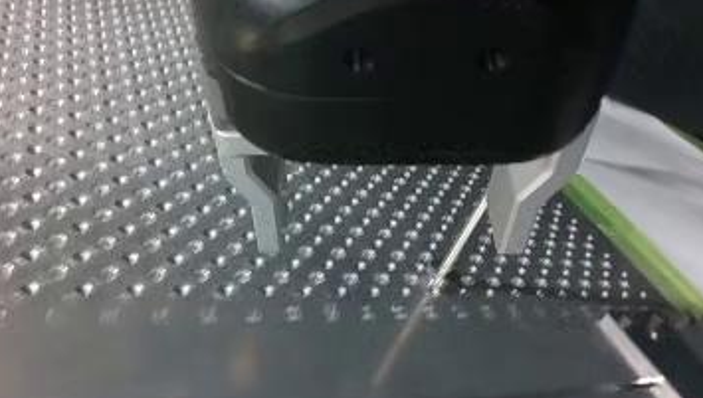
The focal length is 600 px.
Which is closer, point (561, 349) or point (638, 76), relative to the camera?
point (561, 349)

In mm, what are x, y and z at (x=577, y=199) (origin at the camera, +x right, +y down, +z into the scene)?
(194, 0, 520)

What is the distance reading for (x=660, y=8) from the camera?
866 millimetres

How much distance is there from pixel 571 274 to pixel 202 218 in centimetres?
25.0

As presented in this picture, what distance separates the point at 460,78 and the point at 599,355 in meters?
0.31

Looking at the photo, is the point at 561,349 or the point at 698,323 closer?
the point at 561,349

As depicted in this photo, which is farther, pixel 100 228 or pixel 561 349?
pixel 561 349

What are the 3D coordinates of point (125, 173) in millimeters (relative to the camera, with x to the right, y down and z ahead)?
(-121, -14, 321)

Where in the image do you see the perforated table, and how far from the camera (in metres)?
(68, 151), 0.318 metres

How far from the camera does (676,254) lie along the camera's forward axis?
50.4 cm

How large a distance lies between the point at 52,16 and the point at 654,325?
0.47 m

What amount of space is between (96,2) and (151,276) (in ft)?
1.03

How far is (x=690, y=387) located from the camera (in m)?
0.34

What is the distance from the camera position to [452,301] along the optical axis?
0.33 metres

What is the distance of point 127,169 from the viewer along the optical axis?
32.5 centimetres

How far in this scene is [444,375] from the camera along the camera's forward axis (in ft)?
0.93

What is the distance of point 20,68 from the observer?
1.208 ft

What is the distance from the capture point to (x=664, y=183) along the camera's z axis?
654 mm
